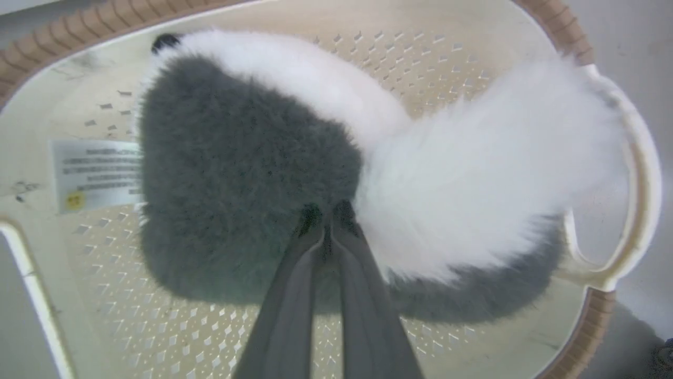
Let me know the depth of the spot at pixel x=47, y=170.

130mm

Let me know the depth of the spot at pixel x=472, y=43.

151mm

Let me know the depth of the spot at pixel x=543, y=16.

121mm

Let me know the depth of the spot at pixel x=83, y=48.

113mm

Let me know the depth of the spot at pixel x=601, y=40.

285mm

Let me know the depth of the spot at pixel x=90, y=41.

112mm

